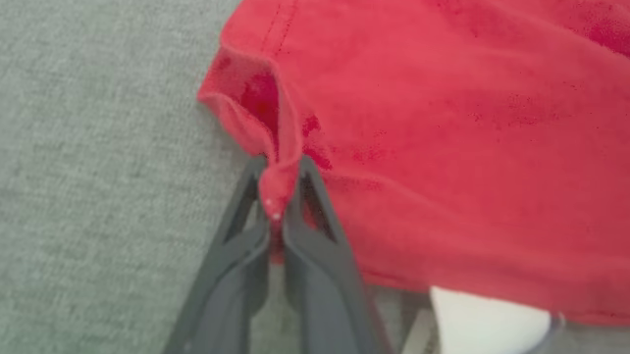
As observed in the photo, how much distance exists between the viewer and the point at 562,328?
0.117 metres

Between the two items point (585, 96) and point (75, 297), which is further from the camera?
point (585, 96)

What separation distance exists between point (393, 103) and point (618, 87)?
0.249ft

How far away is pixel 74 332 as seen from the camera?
0.094 m

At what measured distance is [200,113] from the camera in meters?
0.131

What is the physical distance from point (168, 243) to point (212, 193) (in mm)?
17

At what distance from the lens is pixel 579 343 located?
0.384 feet

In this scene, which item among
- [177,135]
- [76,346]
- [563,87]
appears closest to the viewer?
[76,346]

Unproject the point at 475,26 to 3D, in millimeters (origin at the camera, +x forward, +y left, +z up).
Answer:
(170, -56, 52)

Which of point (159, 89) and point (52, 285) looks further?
point (159, 89)

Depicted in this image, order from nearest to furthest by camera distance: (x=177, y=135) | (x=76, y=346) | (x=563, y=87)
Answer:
(x=76, y=346) < (x=177, y=135) < (x=563, y=87)

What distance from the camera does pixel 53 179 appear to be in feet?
0.364

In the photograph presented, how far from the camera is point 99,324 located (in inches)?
3.79

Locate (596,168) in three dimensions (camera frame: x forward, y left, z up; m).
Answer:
(0.143, -0.080, 0.003)

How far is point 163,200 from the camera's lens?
0.114 metres

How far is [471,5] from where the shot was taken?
0.174 m

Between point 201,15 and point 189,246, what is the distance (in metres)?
0.085

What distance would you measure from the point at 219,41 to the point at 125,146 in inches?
1.94

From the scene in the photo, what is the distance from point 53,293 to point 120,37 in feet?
0.269

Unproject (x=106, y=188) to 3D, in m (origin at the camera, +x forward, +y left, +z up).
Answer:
(0.112, 0.051, -0.003)

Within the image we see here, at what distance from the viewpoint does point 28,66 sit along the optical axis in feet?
0.422

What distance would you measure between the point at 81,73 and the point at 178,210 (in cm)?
5.4

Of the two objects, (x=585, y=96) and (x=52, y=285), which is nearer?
(x=52, y=285)
